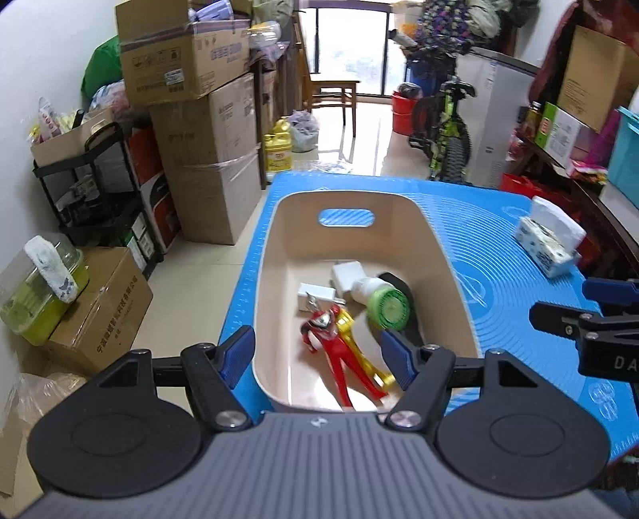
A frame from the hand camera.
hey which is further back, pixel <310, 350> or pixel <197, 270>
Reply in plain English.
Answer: It would be pixel <197, 270>.
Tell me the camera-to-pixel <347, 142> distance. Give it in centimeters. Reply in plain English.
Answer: I'd estimate 200.7 centimetres.
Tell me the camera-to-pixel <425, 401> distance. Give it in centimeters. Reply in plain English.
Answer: Its depth is about 6.3 centimetres.
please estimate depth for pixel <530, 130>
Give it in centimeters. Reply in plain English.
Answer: It's about 105.6 centimetres away.
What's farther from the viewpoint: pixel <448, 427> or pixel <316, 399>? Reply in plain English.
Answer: Pixel <316, 399>, it's more distant.
